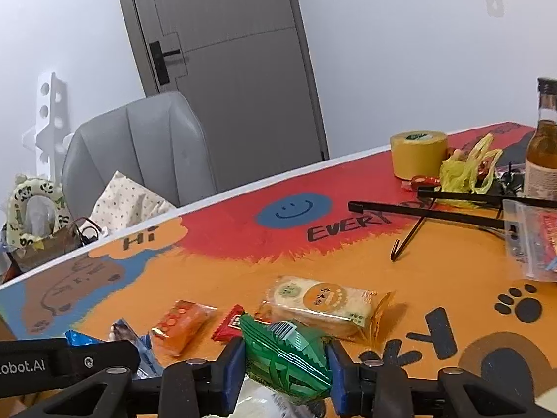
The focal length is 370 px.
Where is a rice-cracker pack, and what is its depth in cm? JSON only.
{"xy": [324, 304], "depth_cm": 26.5}
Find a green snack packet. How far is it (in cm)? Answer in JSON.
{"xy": [288, 361], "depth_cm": 12.6}
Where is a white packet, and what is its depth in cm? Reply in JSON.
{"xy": [248, 417], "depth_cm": 19.1}
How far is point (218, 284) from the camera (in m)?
0.360
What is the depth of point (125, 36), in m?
1.471
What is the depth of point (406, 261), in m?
0.324
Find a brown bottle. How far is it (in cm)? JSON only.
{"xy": [545, 149], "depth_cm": 31.4}
